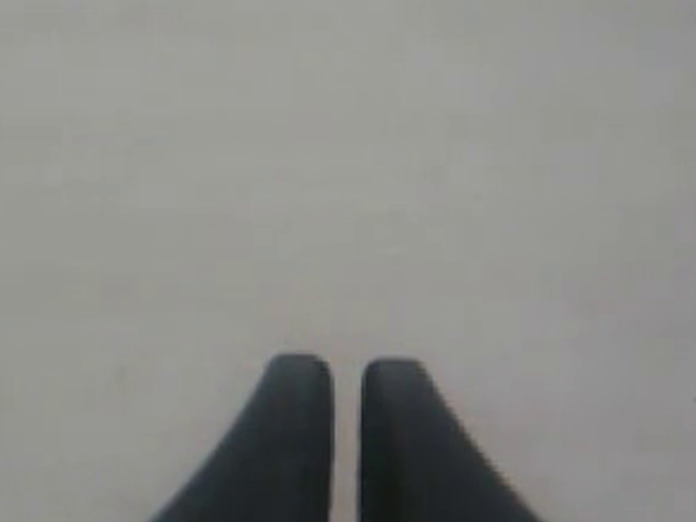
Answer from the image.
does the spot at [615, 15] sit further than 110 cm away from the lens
No

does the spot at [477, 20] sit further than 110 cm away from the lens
No

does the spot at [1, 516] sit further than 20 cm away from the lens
Yes

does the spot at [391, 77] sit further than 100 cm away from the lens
No

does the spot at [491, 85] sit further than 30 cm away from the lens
Yes

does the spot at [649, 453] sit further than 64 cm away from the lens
No

